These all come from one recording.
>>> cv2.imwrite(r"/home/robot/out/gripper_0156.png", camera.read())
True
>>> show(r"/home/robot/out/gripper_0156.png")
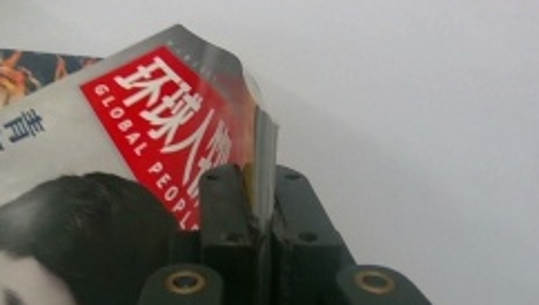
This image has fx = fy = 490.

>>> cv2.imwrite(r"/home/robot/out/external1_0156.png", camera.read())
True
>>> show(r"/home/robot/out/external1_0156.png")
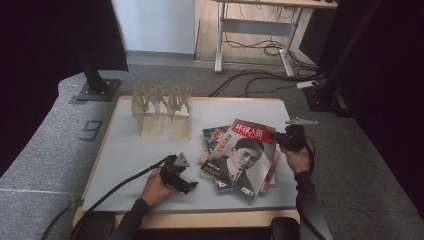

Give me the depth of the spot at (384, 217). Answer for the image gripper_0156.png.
It's about 229 millimetres away.
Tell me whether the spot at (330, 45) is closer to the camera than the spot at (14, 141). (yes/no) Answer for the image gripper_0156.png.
no
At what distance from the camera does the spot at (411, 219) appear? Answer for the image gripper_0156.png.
Close to 227 millimetres.
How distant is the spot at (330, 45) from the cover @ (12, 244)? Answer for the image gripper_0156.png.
Just about 212 millimetres.
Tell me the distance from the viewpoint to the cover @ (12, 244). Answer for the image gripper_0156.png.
180 millimetres.
